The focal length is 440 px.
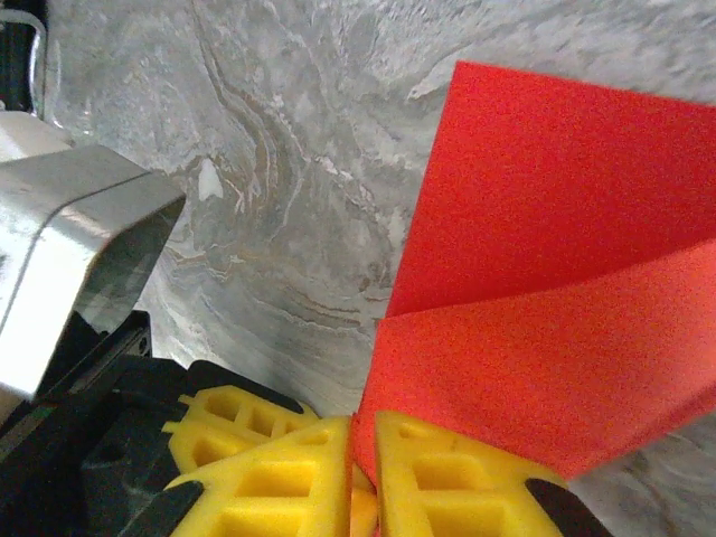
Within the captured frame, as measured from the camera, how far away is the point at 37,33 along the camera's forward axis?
34.9 cm

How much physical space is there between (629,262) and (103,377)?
0.433ft

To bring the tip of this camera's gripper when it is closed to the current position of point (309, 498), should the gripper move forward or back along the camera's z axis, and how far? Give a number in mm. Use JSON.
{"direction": "back", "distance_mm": 33}

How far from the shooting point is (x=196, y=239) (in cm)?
20.1

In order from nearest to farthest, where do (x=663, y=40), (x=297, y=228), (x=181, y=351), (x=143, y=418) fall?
(x=663, y=40) → (x=143, y=418) → (x=297, y=228) → (x=181, y=351)

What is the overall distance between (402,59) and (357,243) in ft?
0.162

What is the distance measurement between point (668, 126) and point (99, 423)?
140 millimetres

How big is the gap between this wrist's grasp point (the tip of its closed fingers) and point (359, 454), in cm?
4.1

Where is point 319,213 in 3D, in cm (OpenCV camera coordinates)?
(-1.3, -1.7, 13.7)

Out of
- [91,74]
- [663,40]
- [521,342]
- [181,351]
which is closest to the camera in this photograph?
[663,40]

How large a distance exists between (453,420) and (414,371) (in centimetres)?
1.5

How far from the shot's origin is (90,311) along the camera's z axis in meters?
0.104

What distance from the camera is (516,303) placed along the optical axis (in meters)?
0.091

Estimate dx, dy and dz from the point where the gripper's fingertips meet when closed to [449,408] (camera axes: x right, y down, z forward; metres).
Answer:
(0.021, -0.001, 0.014)

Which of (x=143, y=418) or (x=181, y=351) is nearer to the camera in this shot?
(x=143, y=418)

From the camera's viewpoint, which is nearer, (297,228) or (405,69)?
(405,69)

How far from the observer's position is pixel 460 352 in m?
0.103

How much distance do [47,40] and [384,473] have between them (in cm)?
44.6

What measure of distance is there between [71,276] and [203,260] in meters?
0.125

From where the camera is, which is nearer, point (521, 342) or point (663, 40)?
point (663, 40)

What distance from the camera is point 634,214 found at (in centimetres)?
7.4

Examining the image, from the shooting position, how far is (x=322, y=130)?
0.132 m

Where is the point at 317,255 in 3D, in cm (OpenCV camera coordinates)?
(-1.4, -0.4, 14.0)

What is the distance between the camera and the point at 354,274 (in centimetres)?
12.9

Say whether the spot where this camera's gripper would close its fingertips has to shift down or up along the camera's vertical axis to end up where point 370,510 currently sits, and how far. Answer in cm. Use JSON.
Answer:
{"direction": "down", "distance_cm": 3.3}

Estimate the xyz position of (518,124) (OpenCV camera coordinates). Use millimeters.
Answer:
(32, -29, 87)

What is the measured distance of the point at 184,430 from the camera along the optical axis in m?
0.113
